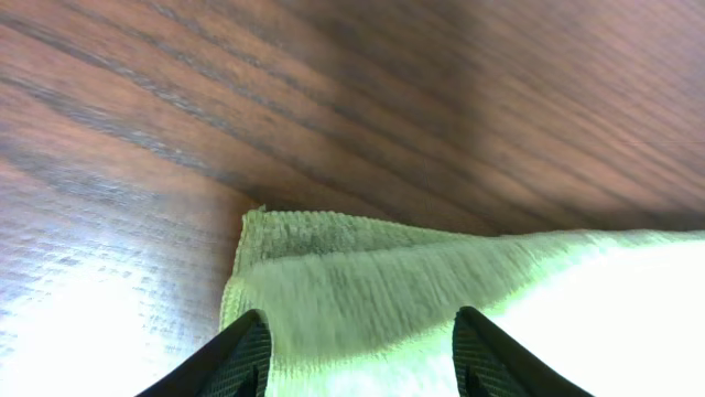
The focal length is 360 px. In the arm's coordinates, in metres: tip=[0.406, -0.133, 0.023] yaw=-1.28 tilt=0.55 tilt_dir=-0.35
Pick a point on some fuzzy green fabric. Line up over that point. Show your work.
Fuzzy green fabric: at (358, 285)
Spot straight below the gripper: (322, 295)
Gap right in the image ~ 0.012 m
Gap up in the image ~ 0.003 m
Image right, in the arm's axes = (cos(yaw), sin(yaw)) = (cos(-1.28), sin(-1.28)) = (0.287, -0.958)
Image up, in the arm's axes = (-sin(yaw), cos(yaw)) = (0.958, 0.287)
Move = gap right * image right + gap up * image up = 0.012 * (0.287, -0.958) + 0.003 * (0.958, 0.287) = (0.006, -0.011) m
Target = tip + move = (0.406, -0.133) + (0.006, -0.011) = (0.412, -0.144) m
Length of the move = sqrt(0.006**2 + (-0.011)**2) = 0.013 m
Lined up to begin with (within 0.02 m)? 0.013 < 0.02, so yes
